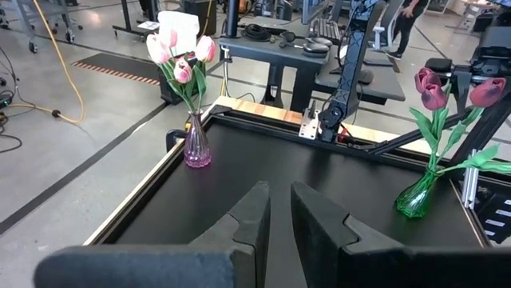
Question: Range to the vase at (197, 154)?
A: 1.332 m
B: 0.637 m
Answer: B

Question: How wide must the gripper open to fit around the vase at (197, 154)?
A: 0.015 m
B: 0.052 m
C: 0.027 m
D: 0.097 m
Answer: B

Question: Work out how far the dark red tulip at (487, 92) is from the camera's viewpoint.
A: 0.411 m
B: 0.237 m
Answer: A

